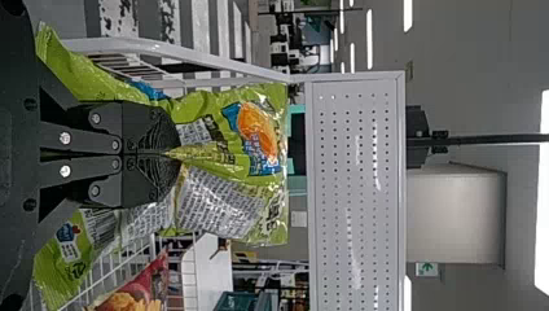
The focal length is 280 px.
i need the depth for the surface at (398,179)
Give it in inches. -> 22
